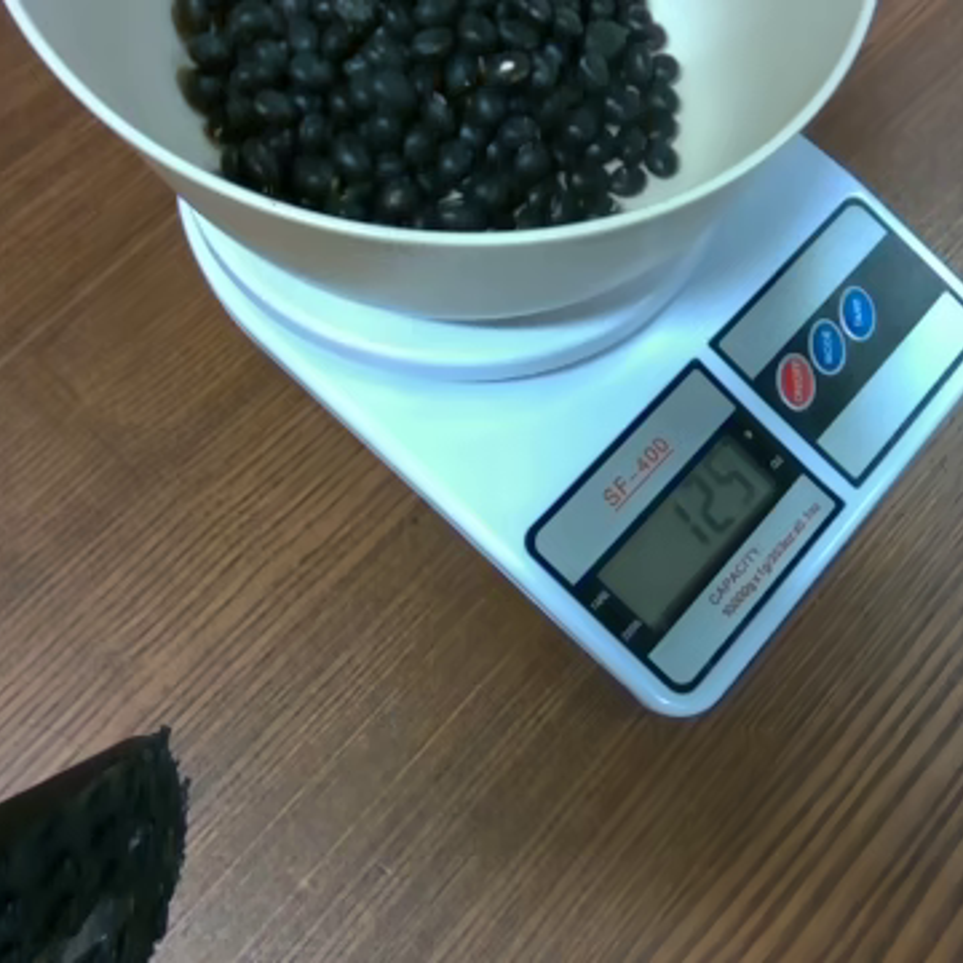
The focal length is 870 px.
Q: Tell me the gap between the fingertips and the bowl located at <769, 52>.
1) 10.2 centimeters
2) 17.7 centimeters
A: 2
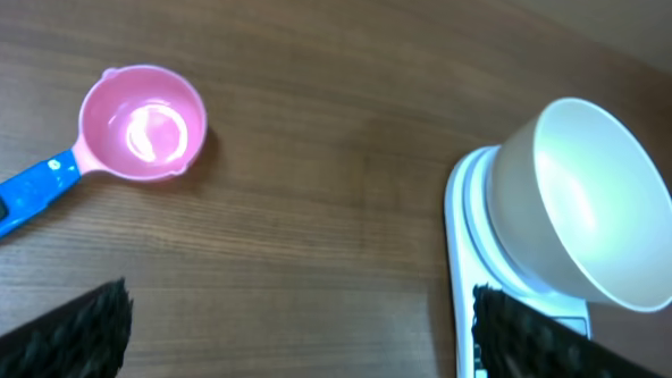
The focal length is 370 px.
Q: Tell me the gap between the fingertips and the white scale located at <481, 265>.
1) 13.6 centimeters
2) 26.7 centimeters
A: 2
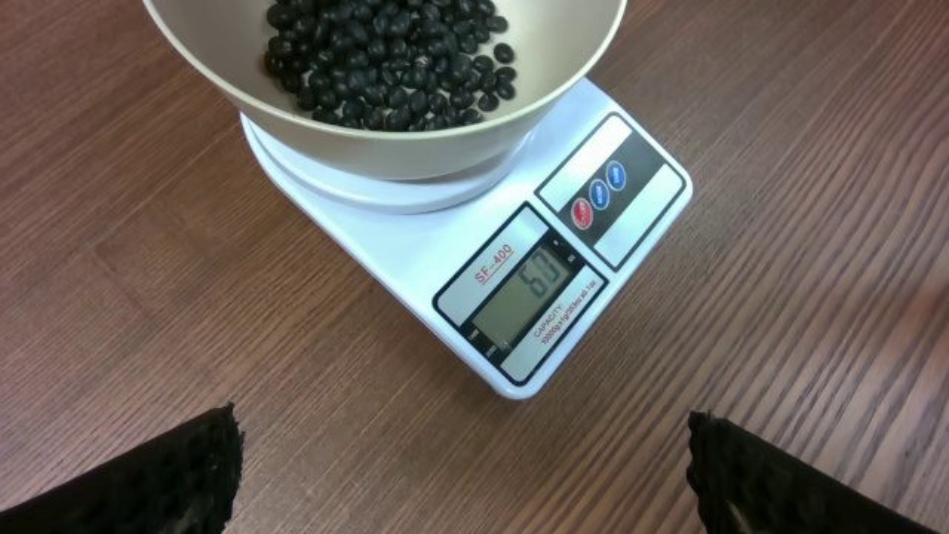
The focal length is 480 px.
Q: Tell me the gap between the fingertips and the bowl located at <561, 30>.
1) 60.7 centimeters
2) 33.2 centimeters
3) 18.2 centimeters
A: 3
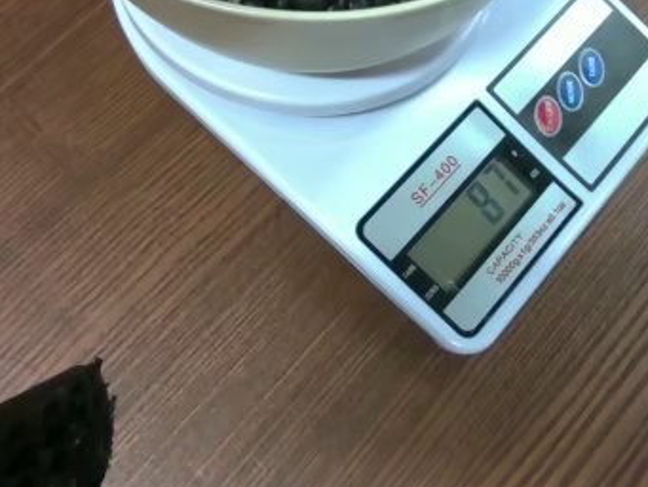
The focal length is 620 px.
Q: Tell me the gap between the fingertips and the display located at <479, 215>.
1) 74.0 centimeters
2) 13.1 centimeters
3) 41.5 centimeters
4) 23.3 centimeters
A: 2
